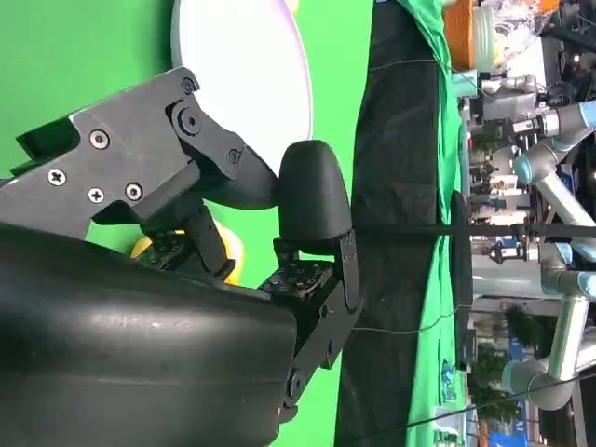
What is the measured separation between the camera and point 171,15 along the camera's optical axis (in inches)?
9.76

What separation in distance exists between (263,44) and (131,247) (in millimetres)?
241

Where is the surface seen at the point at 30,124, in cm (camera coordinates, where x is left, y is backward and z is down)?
(12.2, -16.4, -4.7)

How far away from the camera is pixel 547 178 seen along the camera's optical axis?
3.595 ft

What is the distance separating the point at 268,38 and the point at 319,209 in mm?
301

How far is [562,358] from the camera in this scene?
1.116 meters

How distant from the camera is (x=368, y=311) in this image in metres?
1.035

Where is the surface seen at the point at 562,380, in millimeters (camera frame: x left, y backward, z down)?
(-802, -1094, 465)

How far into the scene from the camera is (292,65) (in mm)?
397

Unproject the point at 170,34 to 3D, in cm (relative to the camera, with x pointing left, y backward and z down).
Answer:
(8.6, -24.4, -13.0)

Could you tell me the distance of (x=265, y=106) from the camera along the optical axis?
360mm

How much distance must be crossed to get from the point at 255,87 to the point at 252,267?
0.172 m

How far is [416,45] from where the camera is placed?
1.113 m

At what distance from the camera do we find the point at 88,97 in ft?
0.633

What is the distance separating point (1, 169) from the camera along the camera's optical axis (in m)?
0.154
